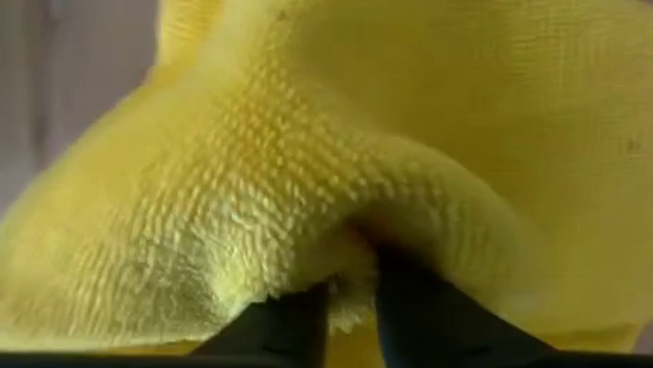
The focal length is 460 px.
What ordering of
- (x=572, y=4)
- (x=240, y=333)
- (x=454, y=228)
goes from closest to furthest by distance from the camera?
(x=240, y=333) → (x=454, y=228) → (x=572, y=4)

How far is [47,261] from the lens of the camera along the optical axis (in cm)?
8.8

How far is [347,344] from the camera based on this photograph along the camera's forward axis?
97mm

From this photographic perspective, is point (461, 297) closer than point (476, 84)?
Yes

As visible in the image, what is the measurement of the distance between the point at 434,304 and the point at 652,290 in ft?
0.278

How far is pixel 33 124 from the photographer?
0.154m

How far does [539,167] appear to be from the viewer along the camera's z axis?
0.111 metres

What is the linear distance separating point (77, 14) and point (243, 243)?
0.112m

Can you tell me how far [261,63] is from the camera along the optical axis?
0.084 m

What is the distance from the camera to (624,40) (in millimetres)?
107

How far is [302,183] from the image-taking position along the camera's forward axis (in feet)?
0.244

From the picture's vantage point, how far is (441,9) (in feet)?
0.330

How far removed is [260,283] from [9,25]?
0.134 metres

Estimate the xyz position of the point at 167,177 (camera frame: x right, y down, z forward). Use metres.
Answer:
(-0.028, -0.001, 0.079)

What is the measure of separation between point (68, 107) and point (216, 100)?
0.096 meters

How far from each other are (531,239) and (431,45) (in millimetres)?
49

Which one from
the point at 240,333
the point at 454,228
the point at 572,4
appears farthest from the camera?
the point at 572,4

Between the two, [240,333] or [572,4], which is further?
[572,4]

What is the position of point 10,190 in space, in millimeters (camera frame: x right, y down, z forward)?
(-116, 2, 163)

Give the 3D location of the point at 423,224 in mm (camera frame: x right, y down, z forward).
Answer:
(17, 7, 82)

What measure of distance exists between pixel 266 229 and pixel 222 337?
19 millimetres

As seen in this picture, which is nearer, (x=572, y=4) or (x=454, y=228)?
(x=454, y=228)

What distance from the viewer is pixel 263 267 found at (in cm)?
7.5
